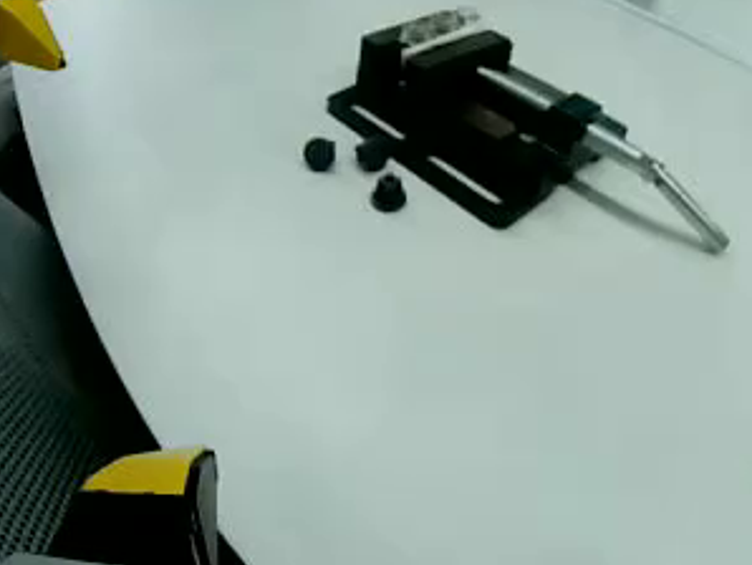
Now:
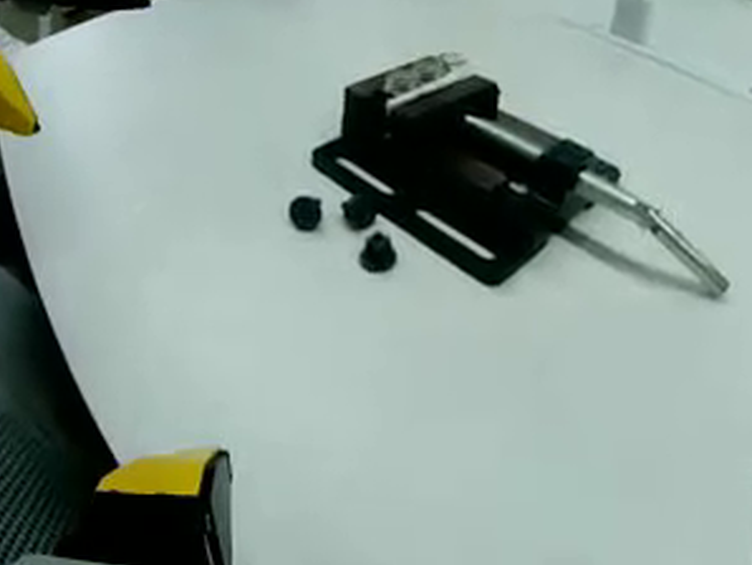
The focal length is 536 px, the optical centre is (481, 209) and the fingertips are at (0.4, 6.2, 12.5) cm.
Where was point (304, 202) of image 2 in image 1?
[319, 143]
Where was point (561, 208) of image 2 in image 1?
[568, 158]
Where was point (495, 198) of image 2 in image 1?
[505, 146]
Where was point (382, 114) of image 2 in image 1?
[397, 63]
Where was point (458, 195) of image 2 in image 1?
[468, 142]
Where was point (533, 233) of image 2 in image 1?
[540, 180]
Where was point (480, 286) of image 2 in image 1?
[488, 228]
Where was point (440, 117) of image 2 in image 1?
[453, 68]
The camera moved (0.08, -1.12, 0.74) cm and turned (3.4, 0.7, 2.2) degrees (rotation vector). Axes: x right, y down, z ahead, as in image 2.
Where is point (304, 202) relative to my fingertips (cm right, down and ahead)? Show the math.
Match in image 1: (319, 143)
Lens distortion: small
With the camera's turn undone = (319, 143) rotated by (-3.4, -0.7, -2.2) degrees = (311, 181)
Parallax in y = 181 - 202 = -21 px
Pixels from centre = 181 - 209 = -28 px
Depth = (focal length × move down - pixels from centre × move ahead) / parallax = (536 × (-1.12) - (-28) × 0.74) / (-21) = (-600.32 - (-20.72)) / (-21) = -579.6 / (-21) = 27.6 cm
Right of the camera ≈ -9.5 cm
Down from the camera ≈ -0.4 cm
Offset = (right, down, depth) - fingertips = (-9.5, -0.4, 27.6) - (0.4, 6.2, 12.5) = (-9.9, -6.6, 15.1) cm
Would closing now pinch that exact spot? no
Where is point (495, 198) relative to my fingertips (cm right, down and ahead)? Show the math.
Match in image 1: (505, 146)
Lens distortion: small
With the camera's turn undone = (505, 146) rotated by (-3.4, -0.7, -2.2) degrees = (497, 177)
Parallax in y = 177 - 198 = -21 px
Pixels from centre = 177 - 209 = -32 px
Depth = (focal length × move down - pixels from centre × move ahead) / parallax = (536 × (-1.12) - (-32) × 0.74) / (-21) = (-600.32 - (-23.68)) / (-21) = -576.64 / (-21) = 27.5 cm
Right of the camera = (x - centre x) × depth / focal length = (495 - 481) × 27.5 / 536 = 0.7 cm
Down from the camera = (y - centre y) × depth / focal length = (198 - 209) × 27.5 / 536 = -0.6 cm
Offset = (right, down, depth) - fingertips = (0.7, -0.6, 27.5) - (0.4, 6.2, 12.5) = (0.3, -6.8, 15.0) cm
Would closing now pinch that exact spot? no
